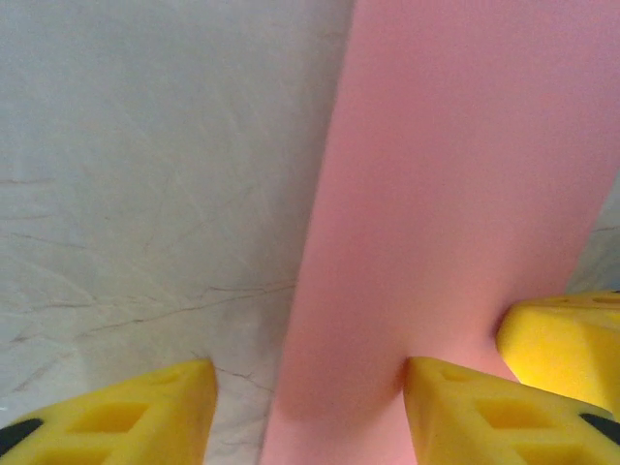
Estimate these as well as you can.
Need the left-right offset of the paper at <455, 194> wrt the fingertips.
Right by 0.036 m
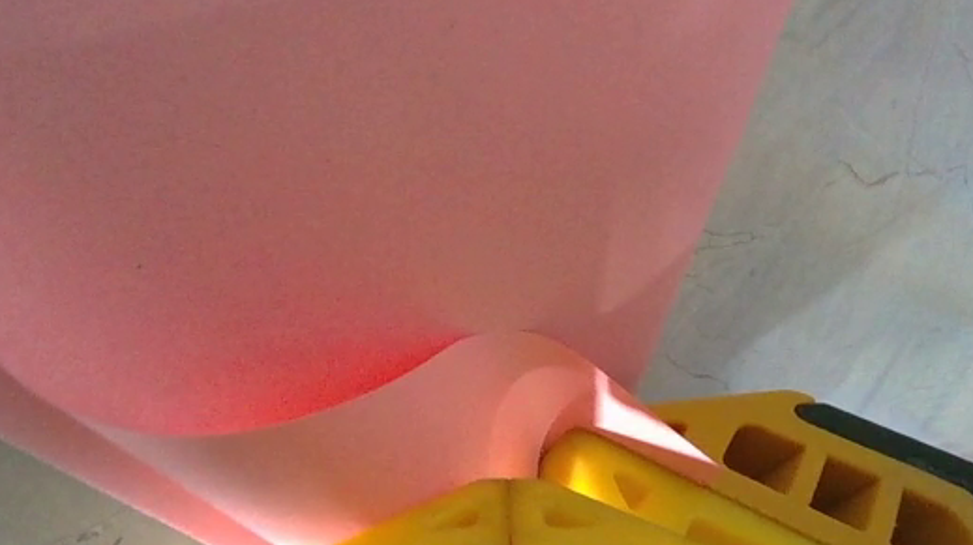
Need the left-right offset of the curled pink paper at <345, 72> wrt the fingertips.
Left by 0.016 m
